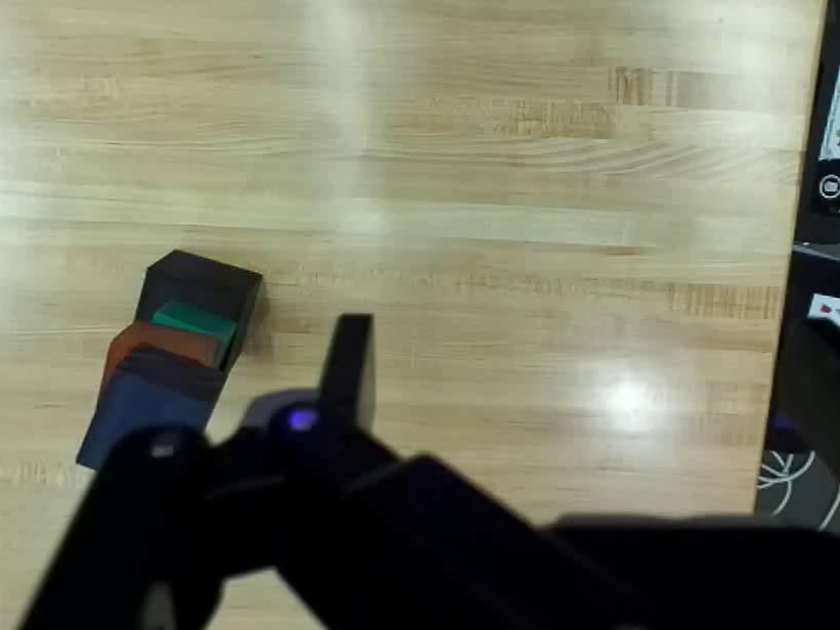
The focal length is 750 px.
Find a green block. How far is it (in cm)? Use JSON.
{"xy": [177, 314], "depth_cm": 46.5}
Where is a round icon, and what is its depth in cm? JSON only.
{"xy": [832, 186], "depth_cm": 101.1}
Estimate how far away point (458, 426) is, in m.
0.59
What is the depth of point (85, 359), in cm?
56.3
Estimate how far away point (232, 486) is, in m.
0.11
